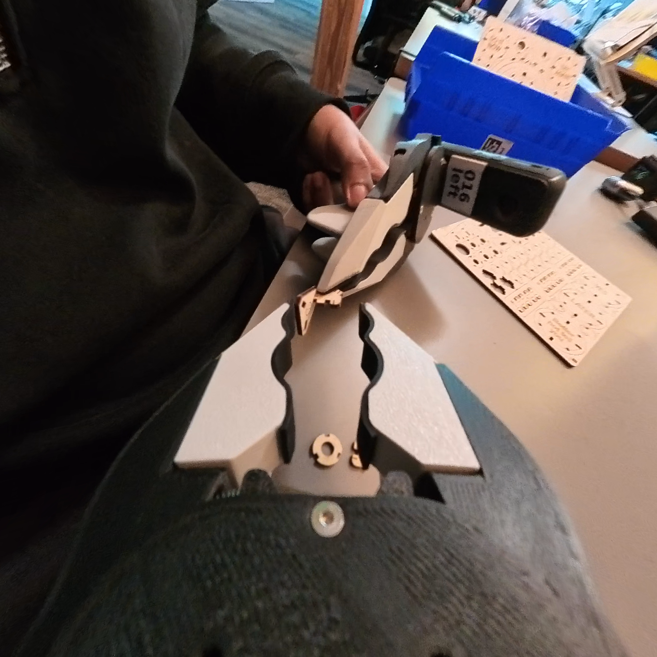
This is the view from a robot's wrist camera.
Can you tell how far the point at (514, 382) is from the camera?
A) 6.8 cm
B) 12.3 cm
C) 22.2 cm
C)
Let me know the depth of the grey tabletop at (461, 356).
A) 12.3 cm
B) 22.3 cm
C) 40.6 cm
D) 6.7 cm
B)
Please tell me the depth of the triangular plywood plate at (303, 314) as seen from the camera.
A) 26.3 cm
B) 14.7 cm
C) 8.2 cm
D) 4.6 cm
B)
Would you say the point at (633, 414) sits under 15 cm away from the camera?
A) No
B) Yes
A)
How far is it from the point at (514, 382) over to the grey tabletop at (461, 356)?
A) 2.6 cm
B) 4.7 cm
B)
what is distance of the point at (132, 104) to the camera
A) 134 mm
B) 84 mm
A)
